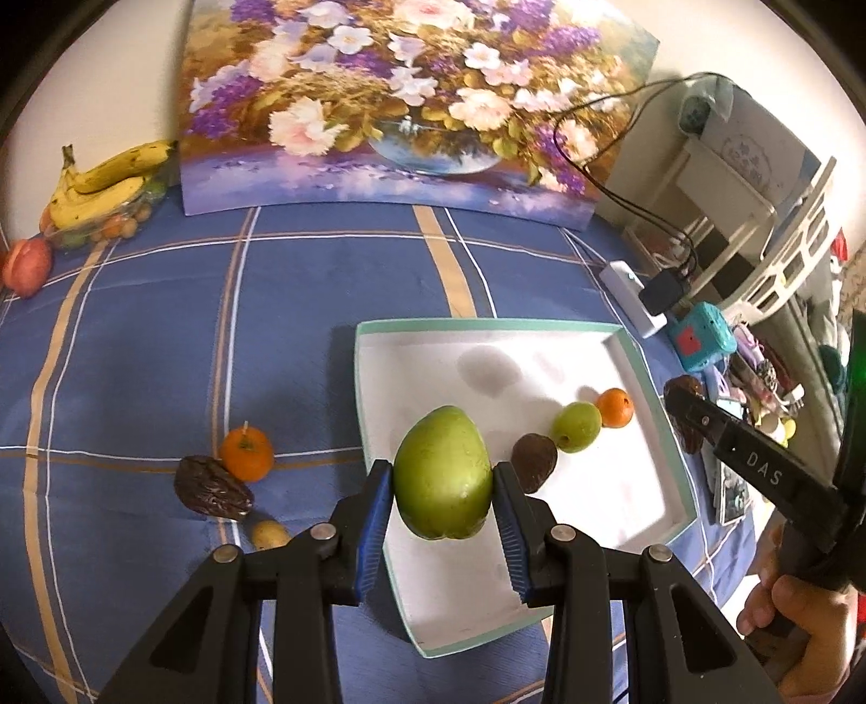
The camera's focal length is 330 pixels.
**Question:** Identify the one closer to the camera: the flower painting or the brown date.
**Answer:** the brown date

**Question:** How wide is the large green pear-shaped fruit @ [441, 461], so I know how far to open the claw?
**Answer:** Around 0.033 m, I'd say.

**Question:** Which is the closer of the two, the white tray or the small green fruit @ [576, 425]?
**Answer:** The small green fruit is nearer the lens.

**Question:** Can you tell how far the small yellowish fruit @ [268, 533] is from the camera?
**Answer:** Approximately 0.160 m.

